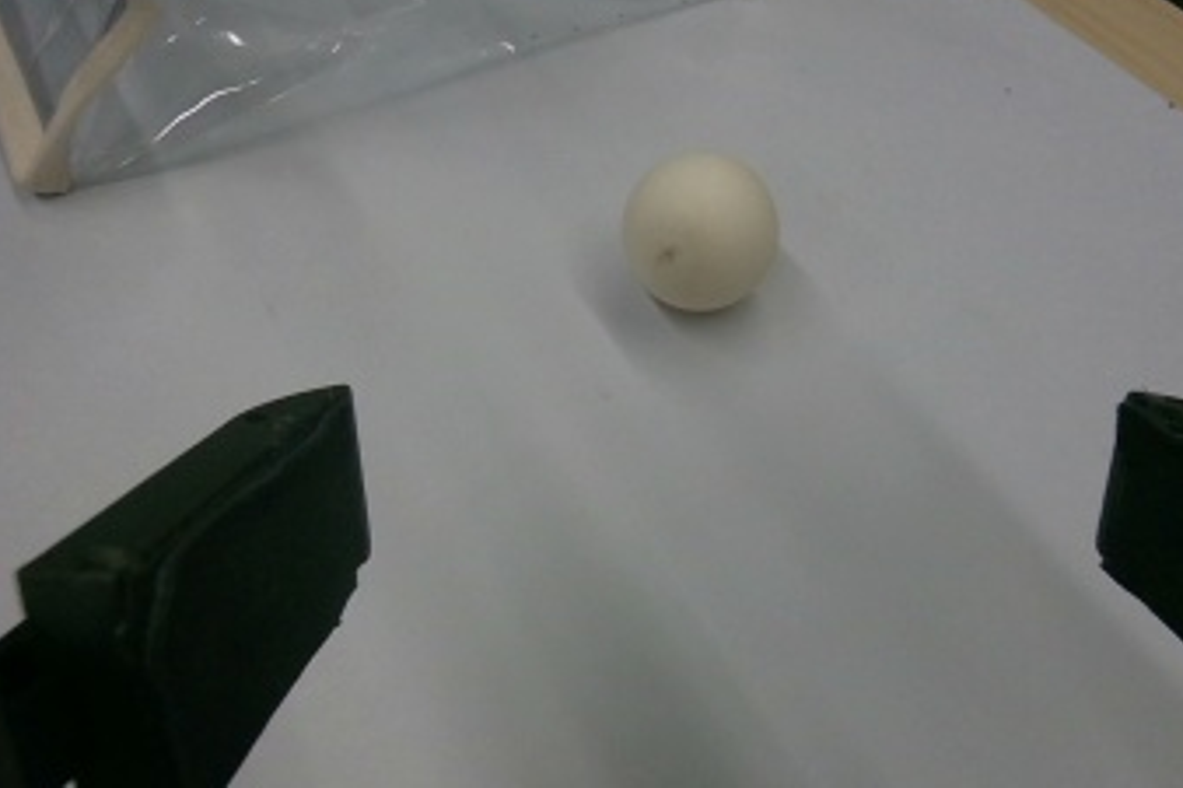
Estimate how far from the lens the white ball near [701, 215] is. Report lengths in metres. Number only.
0.176
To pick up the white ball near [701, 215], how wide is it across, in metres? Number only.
0.036
